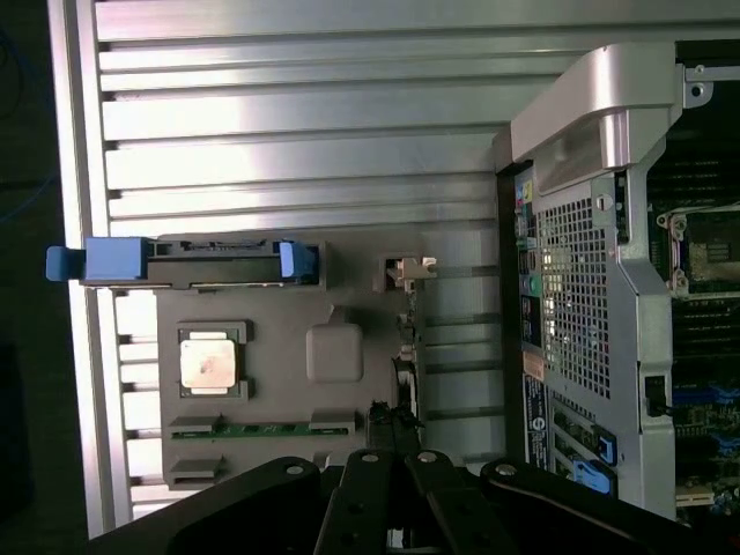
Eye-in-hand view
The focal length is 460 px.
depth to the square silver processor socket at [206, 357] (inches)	14
